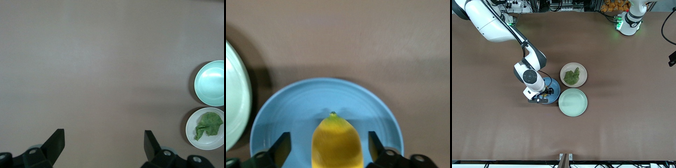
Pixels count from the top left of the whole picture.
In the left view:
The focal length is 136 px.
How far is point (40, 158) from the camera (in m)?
0.095
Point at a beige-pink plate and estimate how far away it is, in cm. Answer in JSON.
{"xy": [192, 134], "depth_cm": 61.9}
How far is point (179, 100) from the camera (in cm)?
61.6
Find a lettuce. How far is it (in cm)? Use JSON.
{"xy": [208, 124], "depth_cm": 60.9}
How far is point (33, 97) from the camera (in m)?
0.637
